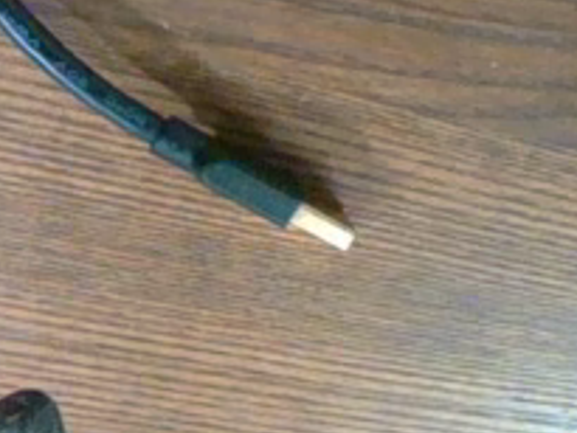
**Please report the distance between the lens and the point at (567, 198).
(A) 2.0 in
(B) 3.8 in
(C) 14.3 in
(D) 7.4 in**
D

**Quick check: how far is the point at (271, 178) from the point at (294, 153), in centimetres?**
0.7 cm

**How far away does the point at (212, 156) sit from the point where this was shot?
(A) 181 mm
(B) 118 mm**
A

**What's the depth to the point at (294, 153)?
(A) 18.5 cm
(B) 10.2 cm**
A

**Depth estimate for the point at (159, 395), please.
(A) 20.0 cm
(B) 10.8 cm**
A

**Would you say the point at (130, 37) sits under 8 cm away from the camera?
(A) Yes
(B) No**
B

